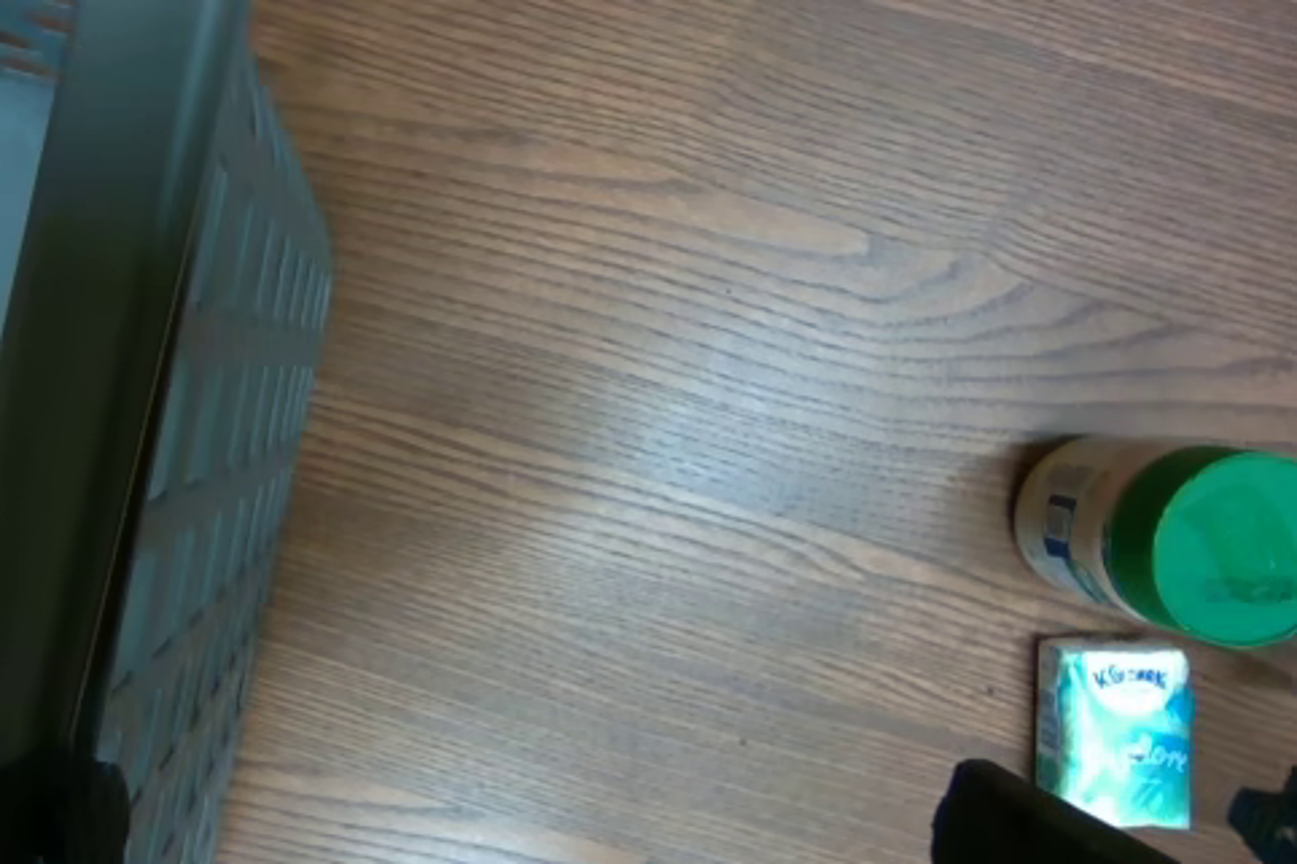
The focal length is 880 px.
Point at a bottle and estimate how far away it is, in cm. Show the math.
Location: (1190, 534)
Edges: (1169, 627), (1194, 446)
Apparent span = sqrt((1194 - 1169)^2 + (627 - 446)^2) = 183 px
True span: about 6.2 cm
Depth = focal length * true span / apparent span = 880 * 6.2 / 183 = 29.8 cm
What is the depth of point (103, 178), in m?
0.096
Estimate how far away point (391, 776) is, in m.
0.389
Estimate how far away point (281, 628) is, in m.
0.381
